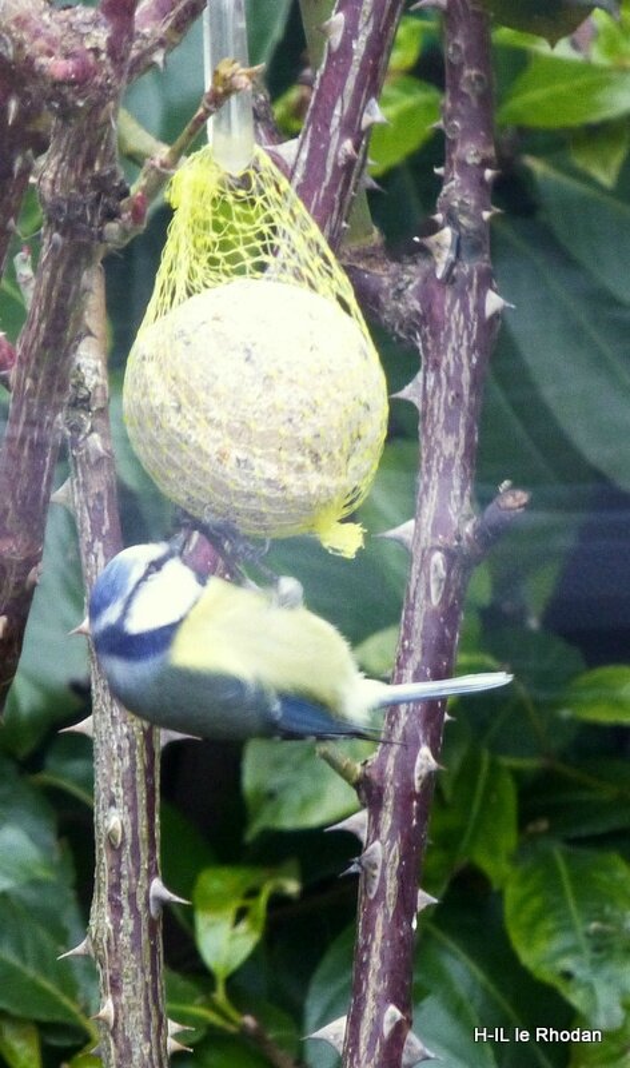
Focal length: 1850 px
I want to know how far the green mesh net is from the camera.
0.472 metres
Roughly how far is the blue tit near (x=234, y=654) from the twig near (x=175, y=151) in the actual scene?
0.160 metres
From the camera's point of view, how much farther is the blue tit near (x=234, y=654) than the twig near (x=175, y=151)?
0.108 metres
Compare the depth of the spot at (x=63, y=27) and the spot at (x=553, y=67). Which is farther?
the spot at (x=553, y=67)
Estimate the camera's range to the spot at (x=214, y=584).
0.505 metres
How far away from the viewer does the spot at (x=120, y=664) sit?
0.479 metres
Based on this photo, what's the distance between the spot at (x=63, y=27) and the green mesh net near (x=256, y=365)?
0.112 metres
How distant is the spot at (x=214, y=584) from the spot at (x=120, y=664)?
0.040 metres
